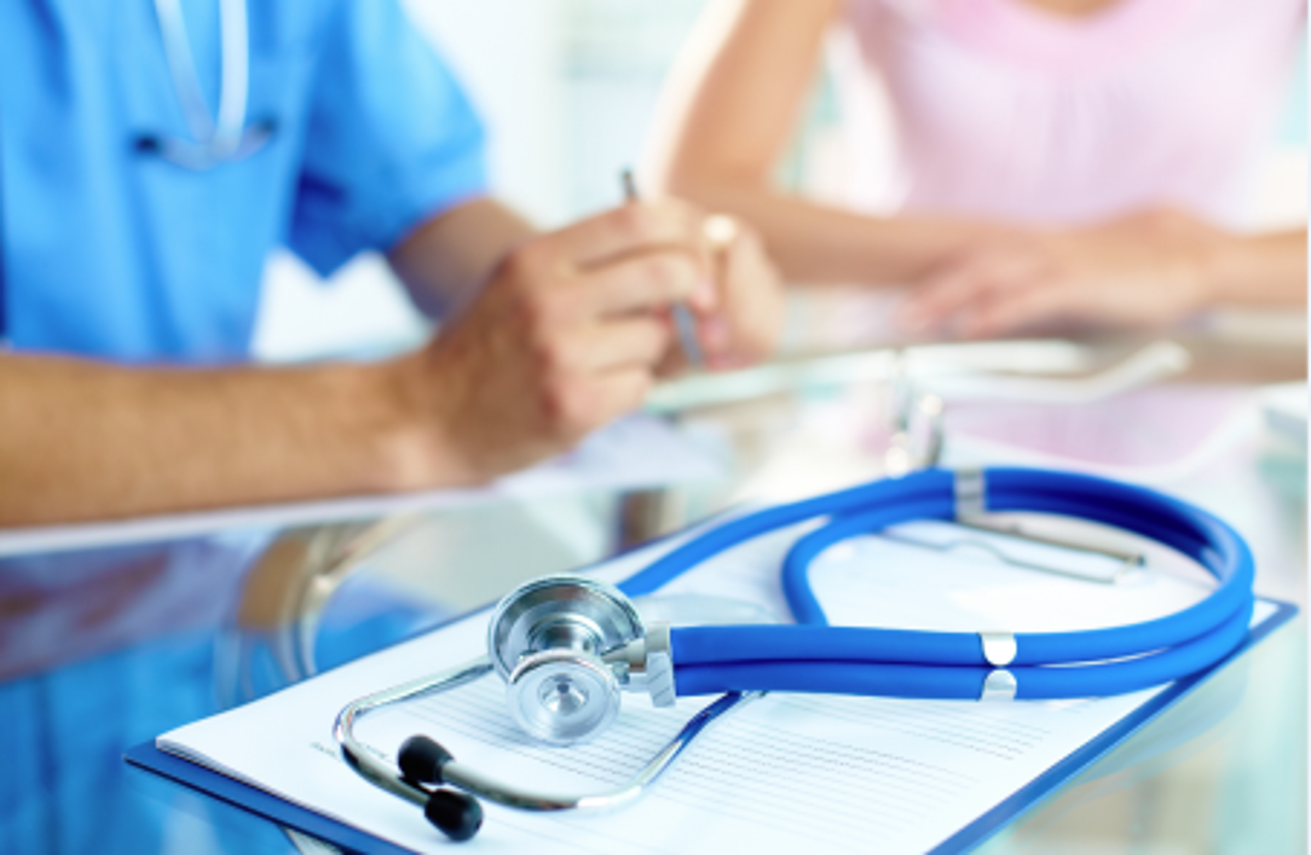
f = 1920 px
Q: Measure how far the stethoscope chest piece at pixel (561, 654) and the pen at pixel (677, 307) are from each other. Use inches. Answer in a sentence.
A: It's about 15.0 in.
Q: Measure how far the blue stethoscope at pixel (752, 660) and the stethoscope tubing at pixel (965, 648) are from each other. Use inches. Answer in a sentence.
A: It's about 2.5 in.
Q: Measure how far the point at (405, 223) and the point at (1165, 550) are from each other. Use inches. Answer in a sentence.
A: It's about 22.3 in.
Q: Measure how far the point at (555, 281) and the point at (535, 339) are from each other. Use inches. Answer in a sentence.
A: It's about 1.1 in.
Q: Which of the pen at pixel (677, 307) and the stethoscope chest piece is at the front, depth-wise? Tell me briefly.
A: Looks like the stethoscope chest piece.
